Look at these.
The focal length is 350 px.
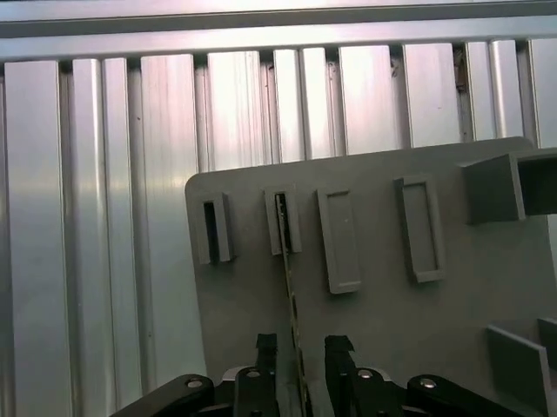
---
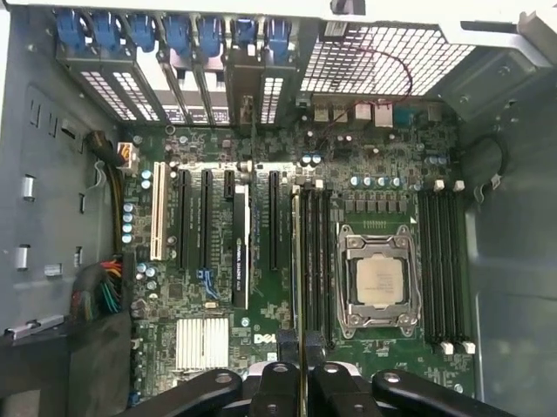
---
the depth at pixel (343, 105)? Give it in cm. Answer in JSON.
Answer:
{"estimate_cm": 31.6}
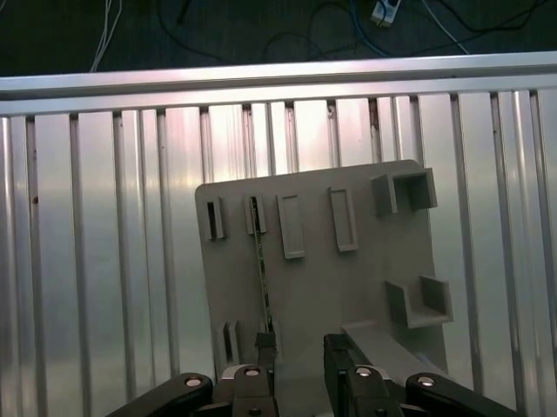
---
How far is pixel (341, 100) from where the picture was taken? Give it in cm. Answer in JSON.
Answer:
{"estimate_cm": 32.3}
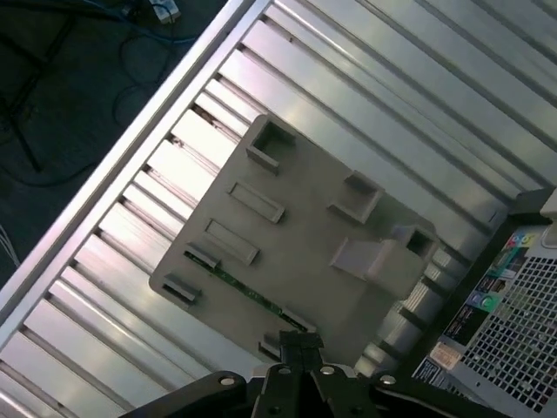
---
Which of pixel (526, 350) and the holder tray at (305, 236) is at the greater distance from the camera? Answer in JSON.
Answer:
{"estimate": "holder tray at (305, 236)"}
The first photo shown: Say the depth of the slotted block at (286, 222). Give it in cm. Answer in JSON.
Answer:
{"estimate_cm": 18.2}
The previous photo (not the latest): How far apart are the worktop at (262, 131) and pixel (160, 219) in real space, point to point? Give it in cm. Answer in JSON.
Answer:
{"estimate_cm": 12.4}
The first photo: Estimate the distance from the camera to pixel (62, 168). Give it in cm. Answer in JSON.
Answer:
{"estimate_cm": 20.1}
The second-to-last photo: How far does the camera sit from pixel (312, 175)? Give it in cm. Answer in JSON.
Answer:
{"estimate_cm": 31.2}
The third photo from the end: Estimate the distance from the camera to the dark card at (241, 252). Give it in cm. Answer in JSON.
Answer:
{"estimate_cm": 24.3}
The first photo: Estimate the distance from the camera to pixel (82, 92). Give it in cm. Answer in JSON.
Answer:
{"estimate_cm": 20.3}
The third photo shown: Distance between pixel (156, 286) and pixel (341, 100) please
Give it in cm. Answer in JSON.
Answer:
{"estimate_cm": 24.1}
